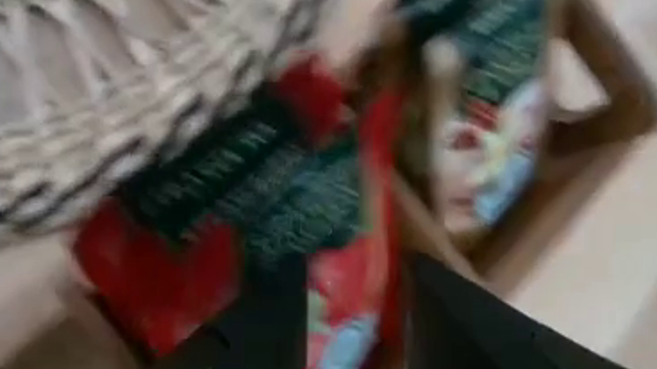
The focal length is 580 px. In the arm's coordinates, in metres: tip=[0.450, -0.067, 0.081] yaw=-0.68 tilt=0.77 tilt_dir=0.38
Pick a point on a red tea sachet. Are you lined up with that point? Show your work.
Red tea sachet: pixel (266, 220)
Spot straight below the gripper: (316, 290)
Offset right in the picture ~ -0.014 m
Offset up in the picture ~ 0.013 m
Picture right, in the arm's axes = (cos(yaw), sin(yaw)) = (cos(-0.68), sin(-0.68)) = (0.778, -0.629)
Picture up, in the arm's axes = (-sin(yaw), cos(yaw)) = (0.629, 0.778)
Move = offset right * picture right + offset up * picture up = -0.014 * (0.778, -0.629) + 0.013 * (0.629, 0.778) = (-0.003, 0.019) m
Goal = tip + move = (0.450, -0.067) + (-0.003, 0.019) = (0.447, -0.048) m
Length of the move = sqrt((-0.003)**2 + 0.019**2) = 0.019 m
Lined up (within 0.02 m)? 0.019 < 0.02, so yes
